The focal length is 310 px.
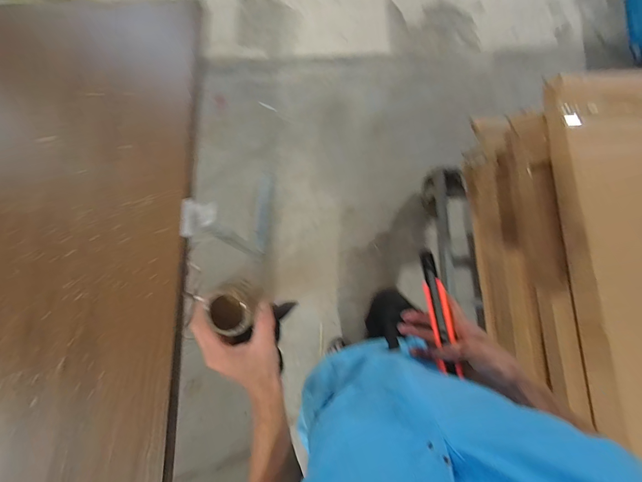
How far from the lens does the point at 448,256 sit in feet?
3.815

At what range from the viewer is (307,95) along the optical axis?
1.675 m

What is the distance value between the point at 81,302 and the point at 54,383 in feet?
0.482

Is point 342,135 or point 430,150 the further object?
point 342,135

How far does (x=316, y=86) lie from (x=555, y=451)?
5.916 ft

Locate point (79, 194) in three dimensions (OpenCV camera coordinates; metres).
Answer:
(-0.493, -0.096, 0.636)

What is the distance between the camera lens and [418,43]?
1.723 m

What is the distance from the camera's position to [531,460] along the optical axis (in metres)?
0.212

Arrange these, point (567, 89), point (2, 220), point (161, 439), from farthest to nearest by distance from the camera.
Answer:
1. point (567, 89)
2. point (2, 220)
3. point (161, 439)

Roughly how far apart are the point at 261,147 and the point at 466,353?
137.7 cm

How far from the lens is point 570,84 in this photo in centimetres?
77.3

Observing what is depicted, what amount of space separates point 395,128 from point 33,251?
4.628ft

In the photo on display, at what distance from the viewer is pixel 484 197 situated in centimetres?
104.5

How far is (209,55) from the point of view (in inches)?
61.85

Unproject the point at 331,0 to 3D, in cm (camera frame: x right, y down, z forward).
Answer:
(6.7, -149.6, 194.6)

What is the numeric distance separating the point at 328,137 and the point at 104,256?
1174 mm

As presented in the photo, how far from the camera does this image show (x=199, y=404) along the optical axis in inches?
49.45

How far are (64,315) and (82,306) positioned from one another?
0.037 m

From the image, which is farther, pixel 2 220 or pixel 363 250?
pixel 363 250

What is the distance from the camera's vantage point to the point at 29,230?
2.100 feet

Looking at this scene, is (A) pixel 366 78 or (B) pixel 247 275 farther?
(A) pixel 366 78

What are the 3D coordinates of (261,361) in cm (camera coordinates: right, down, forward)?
(-7.2, 14.5, 37.7)

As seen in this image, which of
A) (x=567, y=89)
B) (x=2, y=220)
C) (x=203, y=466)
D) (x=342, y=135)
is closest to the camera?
(x=2, y=220)
